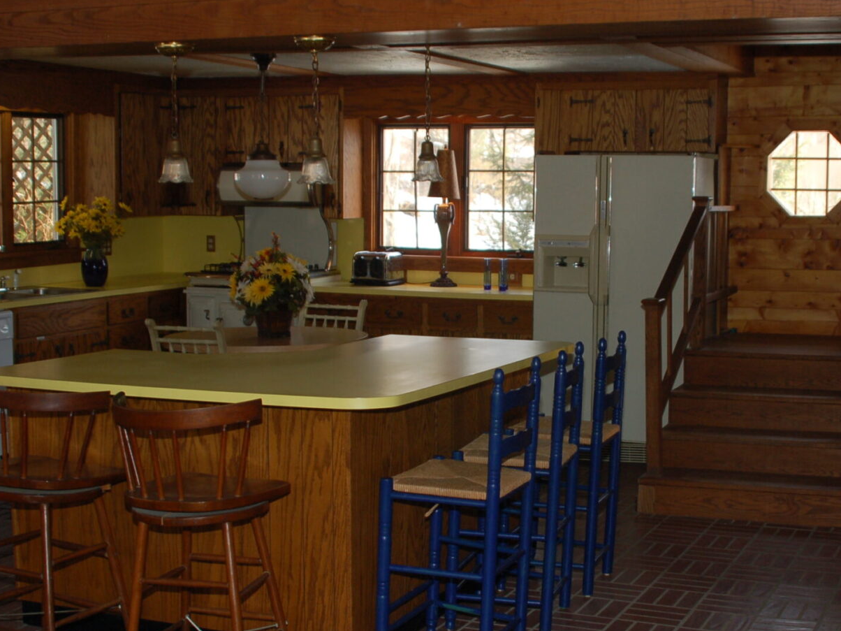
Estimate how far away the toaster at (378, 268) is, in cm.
818.8
